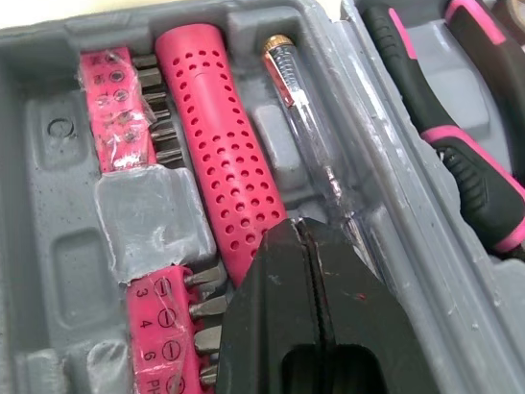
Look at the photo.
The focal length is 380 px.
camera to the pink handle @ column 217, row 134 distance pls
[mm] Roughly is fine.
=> 112 mm
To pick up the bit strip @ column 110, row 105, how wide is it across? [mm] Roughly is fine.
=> 17 mm
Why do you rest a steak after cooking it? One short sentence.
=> Resting lets the juices settle so less runs out when you cut it.
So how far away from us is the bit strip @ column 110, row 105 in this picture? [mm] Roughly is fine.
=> 116 mm
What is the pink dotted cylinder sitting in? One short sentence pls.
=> It's sitting in a grey moulded plastic tray.
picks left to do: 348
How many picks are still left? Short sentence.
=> There are 348 picks left to do.
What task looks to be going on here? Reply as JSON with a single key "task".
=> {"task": "reaching into a tool case with a gripper, possibly to pick up a tool"}
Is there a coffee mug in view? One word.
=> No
